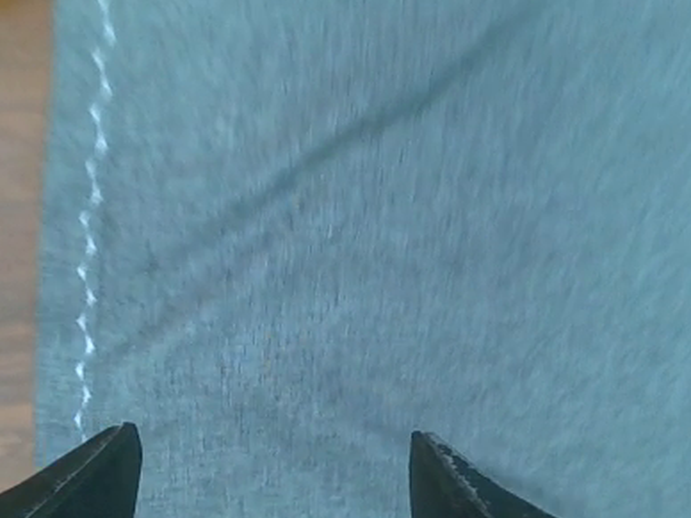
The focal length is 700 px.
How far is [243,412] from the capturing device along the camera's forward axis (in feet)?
1.032

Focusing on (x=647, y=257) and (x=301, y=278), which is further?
(x=647, y=257)

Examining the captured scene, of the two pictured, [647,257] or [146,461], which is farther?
[647,257]

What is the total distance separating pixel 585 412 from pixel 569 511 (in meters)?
0.055

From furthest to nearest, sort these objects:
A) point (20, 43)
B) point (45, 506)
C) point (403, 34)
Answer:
point (403, 34) → point (20, 43) → point (45, 506)

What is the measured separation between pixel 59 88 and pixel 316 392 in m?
0.173

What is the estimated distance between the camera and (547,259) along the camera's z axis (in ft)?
1.160

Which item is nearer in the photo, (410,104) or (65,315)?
(65,315)

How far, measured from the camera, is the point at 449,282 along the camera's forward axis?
340 millimetres

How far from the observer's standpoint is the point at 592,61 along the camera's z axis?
0.354 meters

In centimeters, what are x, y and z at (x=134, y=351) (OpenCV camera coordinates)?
(-9.3, 4.1, 30.0)

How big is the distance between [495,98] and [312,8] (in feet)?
0.314

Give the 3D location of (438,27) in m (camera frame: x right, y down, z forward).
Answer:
(0.042, -0.105, 0.331)

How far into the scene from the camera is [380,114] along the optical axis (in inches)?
12.81

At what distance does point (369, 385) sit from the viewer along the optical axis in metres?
0.331

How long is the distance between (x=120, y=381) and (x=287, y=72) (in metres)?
0.155

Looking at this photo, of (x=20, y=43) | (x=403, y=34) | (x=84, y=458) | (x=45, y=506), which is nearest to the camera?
(x=45, y=506)

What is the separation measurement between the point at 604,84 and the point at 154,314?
24.4cm

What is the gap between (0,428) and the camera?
0.286 meters

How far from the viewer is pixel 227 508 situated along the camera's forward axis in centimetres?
31.5

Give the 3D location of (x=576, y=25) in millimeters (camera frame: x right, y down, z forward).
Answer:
(110, -111, 350)

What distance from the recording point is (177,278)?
0.996 feet

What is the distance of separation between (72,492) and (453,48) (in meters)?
0.283
